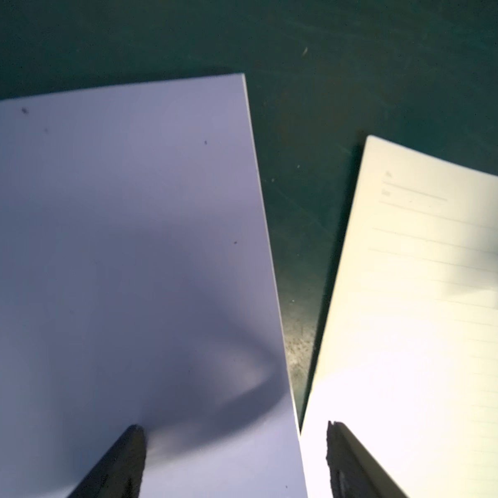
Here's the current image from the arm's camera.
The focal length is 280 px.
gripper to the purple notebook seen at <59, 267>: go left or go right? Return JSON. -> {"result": "left"}
